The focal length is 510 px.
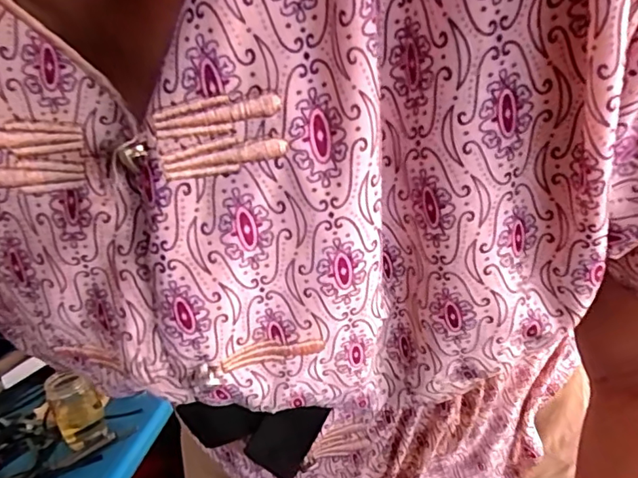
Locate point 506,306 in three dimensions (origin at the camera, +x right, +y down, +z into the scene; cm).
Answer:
(6.4, 2.3, 17.4)

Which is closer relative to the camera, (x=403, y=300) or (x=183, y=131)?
(x=183, y=131)

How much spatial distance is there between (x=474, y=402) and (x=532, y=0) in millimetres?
253

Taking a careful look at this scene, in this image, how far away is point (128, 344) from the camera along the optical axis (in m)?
0.17

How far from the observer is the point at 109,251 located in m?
0.16

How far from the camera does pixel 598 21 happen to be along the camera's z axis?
118 millimetres

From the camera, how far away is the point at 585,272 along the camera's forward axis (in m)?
0.16

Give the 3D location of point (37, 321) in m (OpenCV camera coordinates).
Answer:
(-0.101, 0.030, 0.184)

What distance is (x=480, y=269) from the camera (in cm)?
16.6

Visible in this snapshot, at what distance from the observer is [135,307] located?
0.17 metres

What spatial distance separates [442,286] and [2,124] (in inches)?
5.81

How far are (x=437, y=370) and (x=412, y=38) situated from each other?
0.400 ft

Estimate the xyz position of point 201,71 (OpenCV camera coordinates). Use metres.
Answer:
(-0.031, -0.045, 0.136)

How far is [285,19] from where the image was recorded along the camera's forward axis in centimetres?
13.2

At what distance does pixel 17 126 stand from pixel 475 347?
0.17m

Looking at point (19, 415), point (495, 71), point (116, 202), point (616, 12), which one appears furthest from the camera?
point (19, 415)

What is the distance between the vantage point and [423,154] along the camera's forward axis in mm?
153

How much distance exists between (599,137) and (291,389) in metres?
0.13

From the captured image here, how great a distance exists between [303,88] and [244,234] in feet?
0.15

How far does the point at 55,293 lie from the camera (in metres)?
0.17

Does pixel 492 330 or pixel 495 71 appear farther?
pixel 492 330

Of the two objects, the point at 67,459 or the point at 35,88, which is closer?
the point at 35,88

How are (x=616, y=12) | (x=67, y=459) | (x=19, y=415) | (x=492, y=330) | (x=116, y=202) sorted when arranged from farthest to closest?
1. (x=19, y=415)
2. (x=67, y=459)
3. (x=492, y=330)
4. (x=116, y=202)
5. (x=616, y=12)
